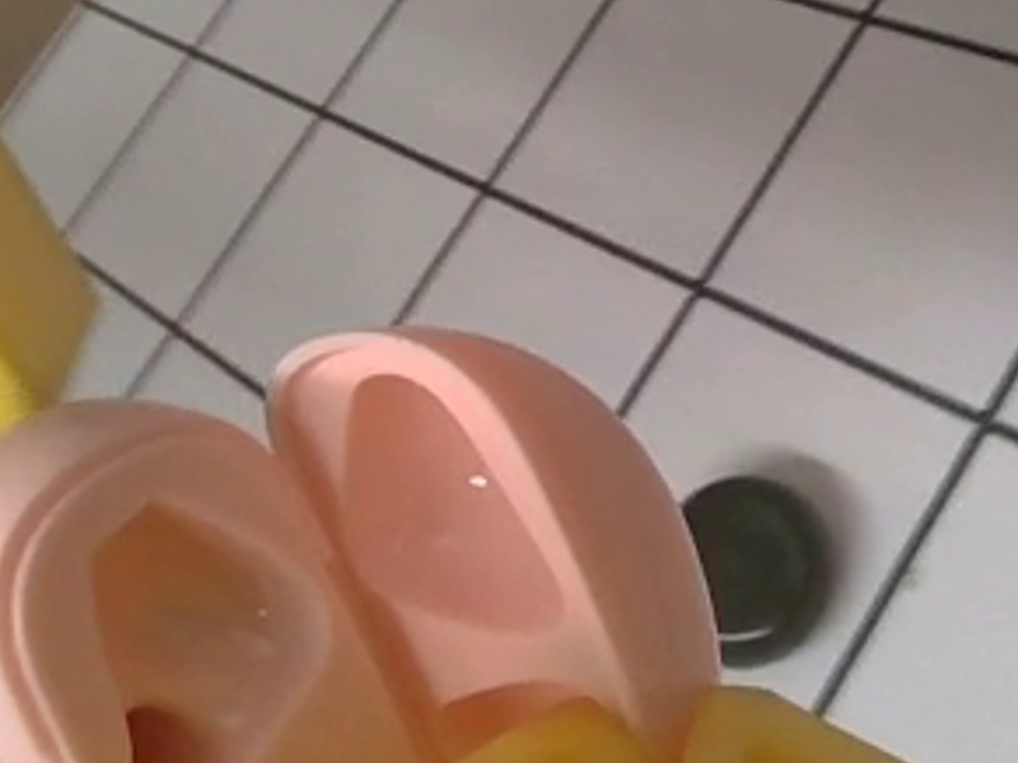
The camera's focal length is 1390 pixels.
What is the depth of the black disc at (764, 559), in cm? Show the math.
Real span ≈ 4.4 cm
Endpoints: (743, 478), (787, 647)
Span in pixels = √((787 − 743)² + (647 − 478)²) = 175 px
Distance from the camera = focal length × real span / span in pixels = 1390 × 4.4 / 175 = 34.9 cm
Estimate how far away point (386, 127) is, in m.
0.518
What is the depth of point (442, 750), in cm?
9.1
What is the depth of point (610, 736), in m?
0.083
